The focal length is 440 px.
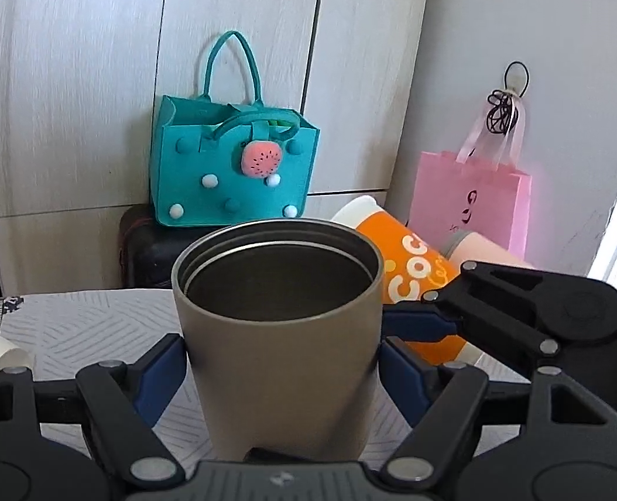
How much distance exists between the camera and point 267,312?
0.590 ft

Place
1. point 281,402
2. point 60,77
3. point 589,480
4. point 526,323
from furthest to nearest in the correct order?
1. point 60,77
2. point 526,323
3. point 281,402
4. point 589,480

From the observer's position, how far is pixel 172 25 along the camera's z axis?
2.415 feet

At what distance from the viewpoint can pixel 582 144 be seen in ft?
2.414

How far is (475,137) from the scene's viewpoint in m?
0.924

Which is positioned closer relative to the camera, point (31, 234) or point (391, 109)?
point (31, 234)

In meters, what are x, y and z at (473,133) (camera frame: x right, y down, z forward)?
(0.379, -0.264, 0.927)

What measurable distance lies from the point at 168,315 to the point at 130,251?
1.654 ft

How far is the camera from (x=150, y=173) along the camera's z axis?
2.612 ft

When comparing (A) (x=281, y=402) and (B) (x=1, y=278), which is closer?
(A) (x=281, y=402)

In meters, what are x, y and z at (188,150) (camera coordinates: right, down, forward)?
(-0.195, -0.164, 0.685)

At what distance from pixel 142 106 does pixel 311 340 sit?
795 millimetres

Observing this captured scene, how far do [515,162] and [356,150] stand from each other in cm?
42.3

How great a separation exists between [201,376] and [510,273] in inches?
5.44

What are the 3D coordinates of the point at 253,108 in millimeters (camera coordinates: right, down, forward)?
(-98, -259, 767)

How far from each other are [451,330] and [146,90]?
0.779 metres

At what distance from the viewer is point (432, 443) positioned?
6.6 cm

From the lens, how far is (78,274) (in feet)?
2.799

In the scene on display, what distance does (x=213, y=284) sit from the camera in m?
0.161

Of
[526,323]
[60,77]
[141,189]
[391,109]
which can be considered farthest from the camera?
[391,109]

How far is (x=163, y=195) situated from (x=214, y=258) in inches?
23.78

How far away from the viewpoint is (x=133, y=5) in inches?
26.63

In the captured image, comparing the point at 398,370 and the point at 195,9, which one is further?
the point at 195,9
